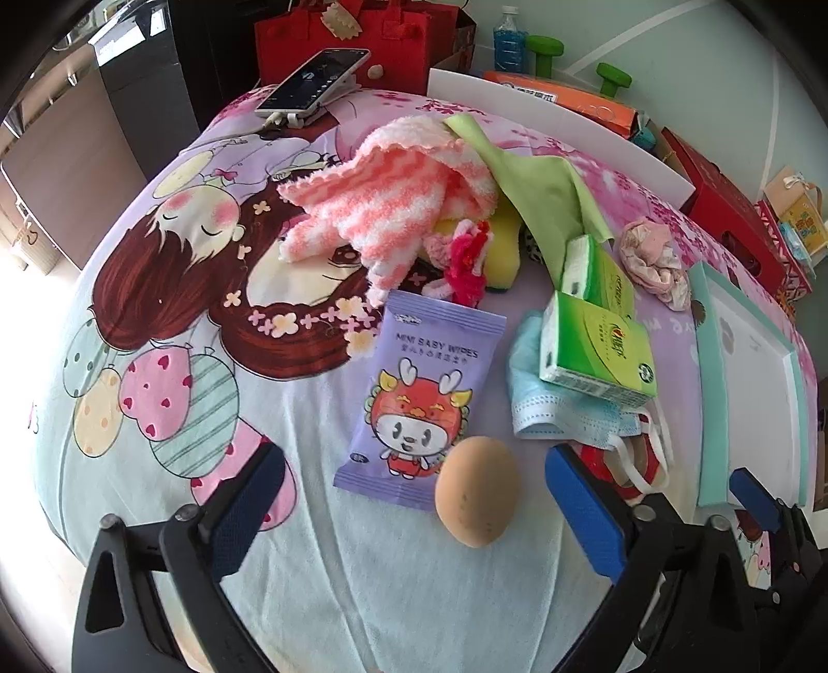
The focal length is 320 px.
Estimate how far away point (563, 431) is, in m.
0.147
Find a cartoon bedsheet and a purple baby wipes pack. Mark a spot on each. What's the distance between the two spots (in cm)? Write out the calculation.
Cartoon bedsheet: pixel (202, 347), depth ≈ 16.4 cm
Purple baby wipes pack: pixel (435, 349), depth ≈ 15.4 cm
Difference across the image ≈ 13.9 cm
Depth difference = 16.4 − 15.4 = 1.0 cm
Distance = √(difference across the image² + depth difference²) = √(13.9² + 1.0²) = 13.9 cm
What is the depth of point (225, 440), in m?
0.147
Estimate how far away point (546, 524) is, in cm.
14.4
